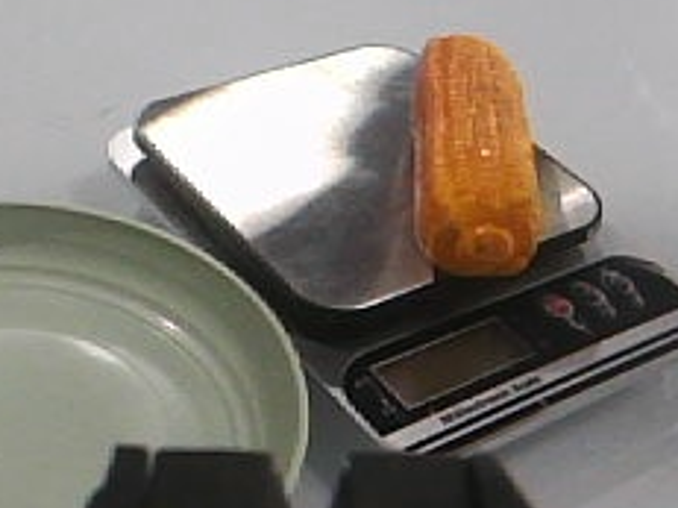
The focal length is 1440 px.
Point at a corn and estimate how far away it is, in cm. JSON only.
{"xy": [474, 151], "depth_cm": 47.9}
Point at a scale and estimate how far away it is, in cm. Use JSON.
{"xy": [280, 165], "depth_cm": 52.9}
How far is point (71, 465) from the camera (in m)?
0.44
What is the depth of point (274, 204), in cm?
50.8
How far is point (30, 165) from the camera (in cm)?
58.3
